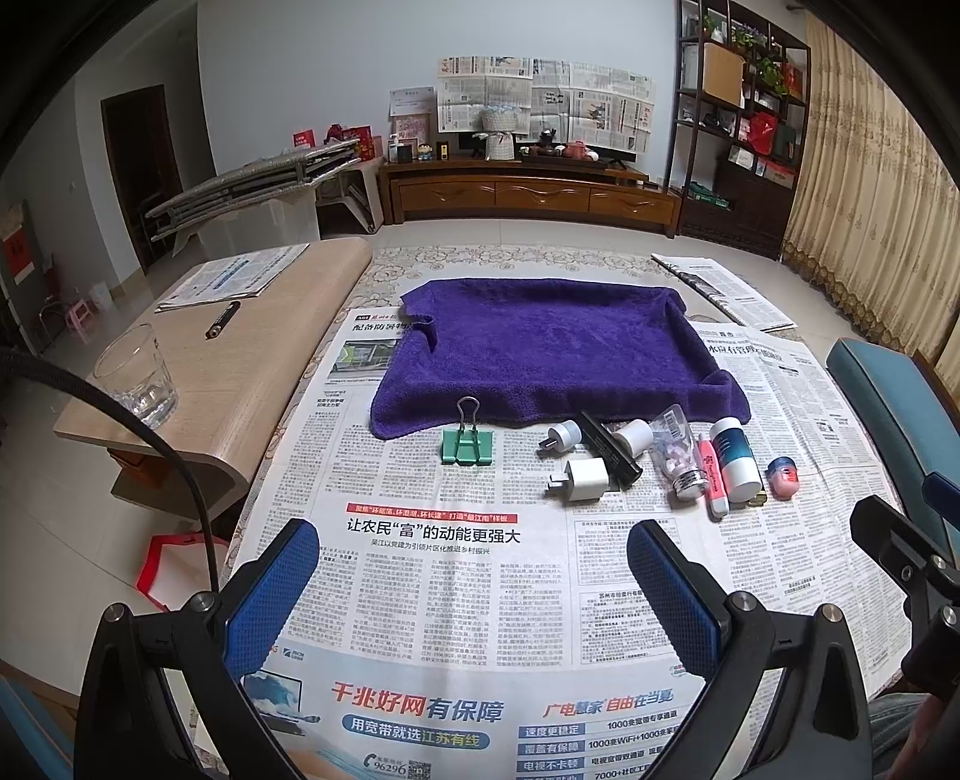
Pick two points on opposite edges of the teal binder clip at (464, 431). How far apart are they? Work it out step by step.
True size: about 3.7 cm
Endpoints: (443, 431), (489, 431)
Size in the image = 489 - 443 = 46 px
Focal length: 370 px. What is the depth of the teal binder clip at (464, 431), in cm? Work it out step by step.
Distance from the camera = focal length * true size / size in the image = 370 * 3.7 / 46 = 29.8 cm
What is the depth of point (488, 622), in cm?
21.5
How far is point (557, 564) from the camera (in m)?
0.241
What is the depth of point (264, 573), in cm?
7.5
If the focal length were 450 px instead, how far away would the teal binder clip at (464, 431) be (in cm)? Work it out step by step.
Distance from the camera = focal length * true size / size in the image = 450 * 3.7 / 46 = 36.2 cm
